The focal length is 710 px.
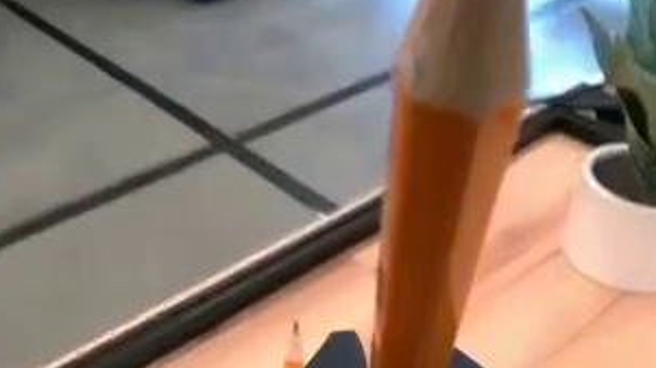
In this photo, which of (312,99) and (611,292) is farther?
(312,99)

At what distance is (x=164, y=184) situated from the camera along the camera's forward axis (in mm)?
2114

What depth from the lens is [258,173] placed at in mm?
2166

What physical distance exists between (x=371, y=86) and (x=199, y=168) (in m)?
0.81

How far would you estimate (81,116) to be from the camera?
2.47m

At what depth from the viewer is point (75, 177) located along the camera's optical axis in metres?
2.15

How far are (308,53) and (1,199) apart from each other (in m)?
1.36

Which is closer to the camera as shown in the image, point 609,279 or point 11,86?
point 609,279

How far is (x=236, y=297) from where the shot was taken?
0.49 meters

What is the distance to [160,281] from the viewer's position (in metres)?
1.74

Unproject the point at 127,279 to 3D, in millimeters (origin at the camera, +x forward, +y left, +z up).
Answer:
(1749, 502, -241)

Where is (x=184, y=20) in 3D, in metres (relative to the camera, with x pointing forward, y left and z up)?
(3.199, 0.640, 0.720)

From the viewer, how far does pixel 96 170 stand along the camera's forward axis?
2.17 metres

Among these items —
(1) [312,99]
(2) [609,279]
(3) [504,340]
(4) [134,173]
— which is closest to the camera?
(3) [504,340]

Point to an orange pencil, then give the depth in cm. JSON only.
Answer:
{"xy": [441, 173], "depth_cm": 5.6}

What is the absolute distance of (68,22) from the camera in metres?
3.17

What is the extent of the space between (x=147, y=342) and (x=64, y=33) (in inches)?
114.78

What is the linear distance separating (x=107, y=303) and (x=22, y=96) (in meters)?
1.24
